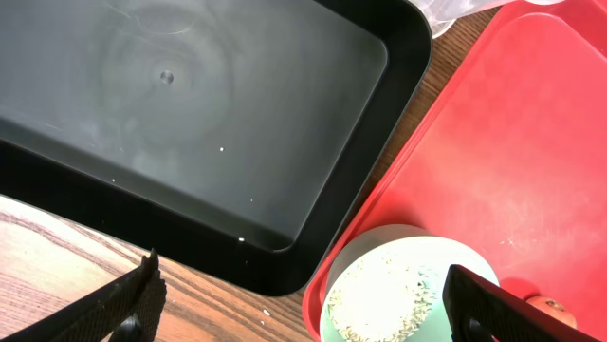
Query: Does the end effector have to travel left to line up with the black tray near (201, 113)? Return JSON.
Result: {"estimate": true}
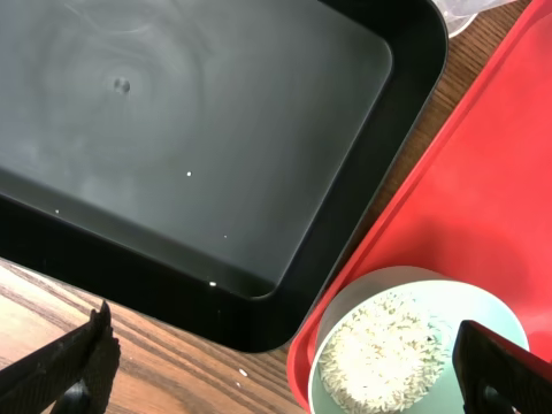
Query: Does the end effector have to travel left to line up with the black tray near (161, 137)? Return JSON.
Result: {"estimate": true}
